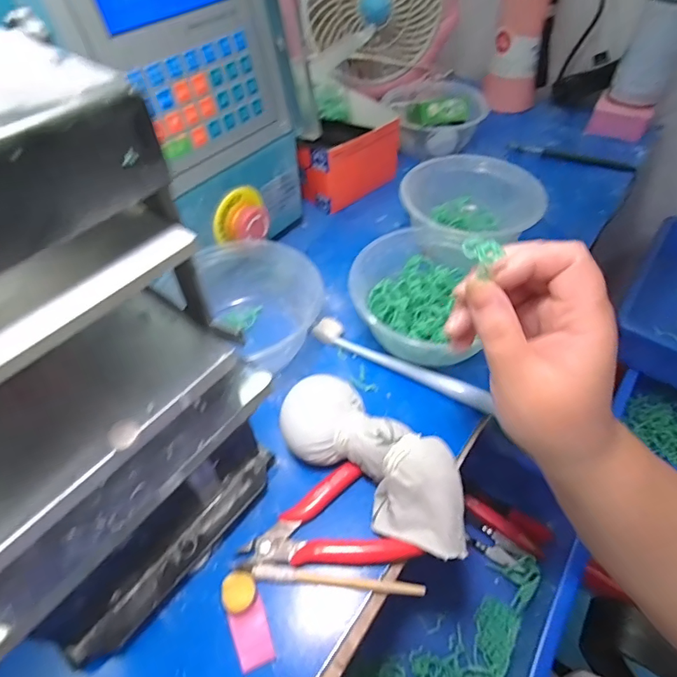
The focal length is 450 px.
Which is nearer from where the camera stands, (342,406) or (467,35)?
(342,406)

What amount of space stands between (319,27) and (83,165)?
0.574 meters

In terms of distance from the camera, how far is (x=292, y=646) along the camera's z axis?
260 mm

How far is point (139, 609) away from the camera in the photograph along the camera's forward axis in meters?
0.258

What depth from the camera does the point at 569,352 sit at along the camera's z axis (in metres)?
0.203

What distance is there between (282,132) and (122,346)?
286mm

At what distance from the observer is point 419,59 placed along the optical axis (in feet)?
2.044

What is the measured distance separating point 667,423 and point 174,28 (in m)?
0.714

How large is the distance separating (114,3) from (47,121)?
0.231m

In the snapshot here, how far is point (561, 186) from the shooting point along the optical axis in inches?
20.95

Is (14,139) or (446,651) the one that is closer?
(14,139)

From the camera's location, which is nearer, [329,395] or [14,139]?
[14,139]

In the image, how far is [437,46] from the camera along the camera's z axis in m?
0.619

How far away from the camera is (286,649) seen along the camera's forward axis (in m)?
0.260

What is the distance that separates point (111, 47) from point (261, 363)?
0.243 m

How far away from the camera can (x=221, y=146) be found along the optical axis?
368mm

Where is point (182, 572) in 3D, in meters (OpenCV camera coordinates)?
(-0.095, 0.143, 0.273)

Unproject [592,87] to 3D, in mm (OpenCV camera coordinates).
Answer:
(353, -349, 622)

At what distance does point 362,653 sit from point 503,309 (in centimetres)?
31.5

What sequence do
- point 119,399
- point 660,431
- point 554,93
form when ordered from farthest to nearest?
point 554,93
point 660,431
point 119,399

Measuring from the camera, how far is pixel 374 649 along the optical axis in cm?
36.6

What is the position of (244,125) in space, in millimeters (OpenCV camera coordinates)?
(-80, -179, 377)

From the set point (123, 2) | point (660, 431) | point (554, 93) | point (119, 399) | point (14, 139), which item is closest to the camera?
point (14, 139)
